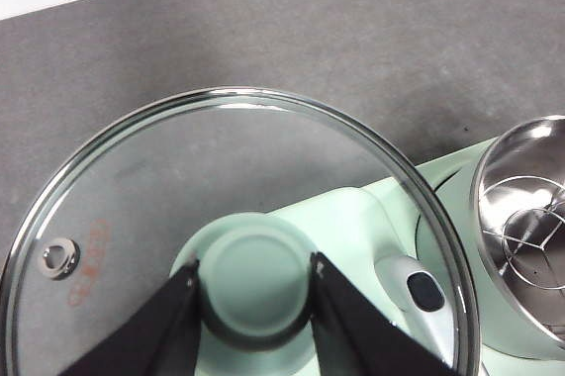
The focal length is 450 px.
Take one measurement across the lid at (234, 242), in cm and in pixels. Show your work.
Actual size ~ 15.3 cm
Opposite edges: (16, 240), (459, 245)
Size in the image = sqrt((459 - 16)**2 + (245 - 240)**2) = 443 px
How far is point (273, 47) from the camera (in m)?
0.489
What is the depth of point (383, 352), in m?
0.076
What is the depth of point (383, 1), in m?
0.520
